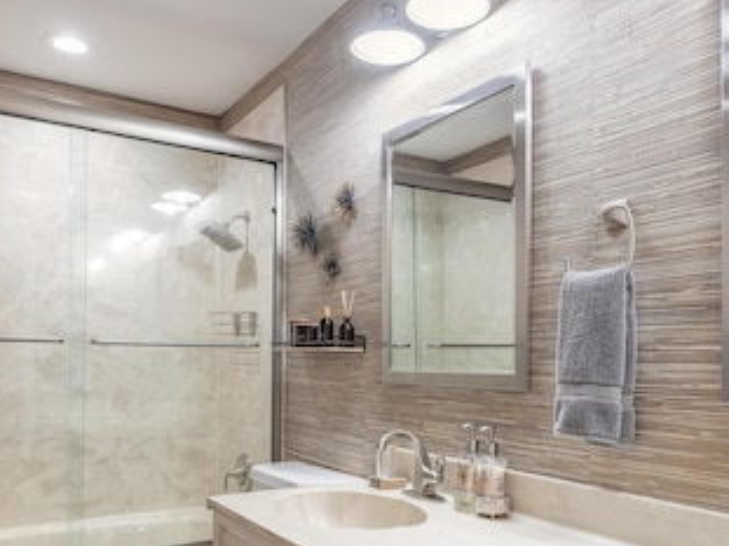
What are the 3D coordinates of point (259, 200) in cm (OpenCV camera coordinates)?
(-46, -30, 308)

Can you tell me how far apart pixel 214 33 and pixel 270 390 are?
1444mm

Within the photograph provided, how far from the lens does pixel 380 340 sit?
7.34ft

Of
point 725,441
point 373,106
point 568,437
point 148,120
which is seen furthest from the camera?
point 148,120

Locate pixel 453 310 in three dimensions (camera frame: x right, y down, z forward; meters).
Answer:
(0.26, 0.11, 1.93)

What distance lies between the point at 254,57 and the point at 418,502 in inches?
81.5

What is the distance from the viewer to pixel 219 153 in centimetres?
300

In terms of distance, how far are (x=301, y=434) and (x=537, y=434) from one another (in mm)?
1332

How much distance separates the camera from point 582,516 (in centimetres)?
141

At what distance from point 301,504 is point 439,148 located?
43.4 inches

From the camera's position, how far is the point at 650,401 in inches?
52.2

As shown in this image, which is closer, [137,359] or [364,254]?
[364,254]

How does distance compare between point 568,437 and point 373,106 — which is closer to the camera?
point 568,437

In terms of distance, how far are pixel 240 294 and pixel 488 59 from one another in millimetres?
1667

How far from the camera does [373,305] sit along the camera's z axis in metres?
2.31

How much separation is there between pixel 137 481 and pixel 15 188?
139cm

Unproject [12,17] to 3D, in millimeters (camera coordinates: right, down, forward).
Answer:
(-1300, -927, 2715)

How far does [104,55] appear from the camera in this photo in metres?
3.01

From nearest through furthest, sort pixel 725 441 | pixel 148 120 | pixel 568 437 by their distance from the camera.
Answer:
pixel 725 441 → pixel 568 437 → pixel 148 120

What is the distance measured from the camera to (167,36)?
9.28 ft

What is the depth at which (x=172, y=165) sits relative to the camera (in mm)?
3003

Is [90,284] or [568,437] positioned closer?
[568,437]

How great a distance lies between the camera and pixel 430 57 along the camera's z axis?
213cm
